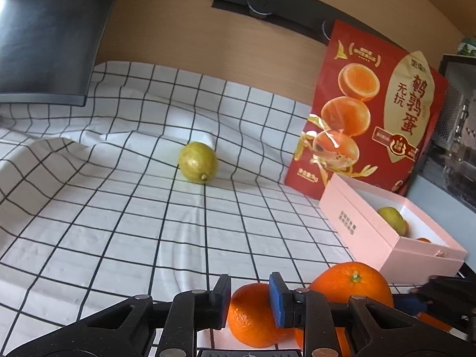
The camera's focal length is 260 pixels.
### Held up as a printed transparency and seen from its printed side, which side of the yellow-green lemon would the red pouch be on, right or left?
right

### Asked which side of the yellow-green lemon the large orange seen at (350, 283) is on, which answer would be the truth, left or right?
right

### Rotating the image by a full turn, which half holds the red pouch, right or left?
right

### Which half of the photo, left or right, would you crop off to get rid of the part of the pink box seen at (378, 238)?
right

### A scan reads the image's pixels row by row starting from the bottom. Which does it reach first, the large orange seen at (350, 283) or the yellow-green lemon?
the large orange

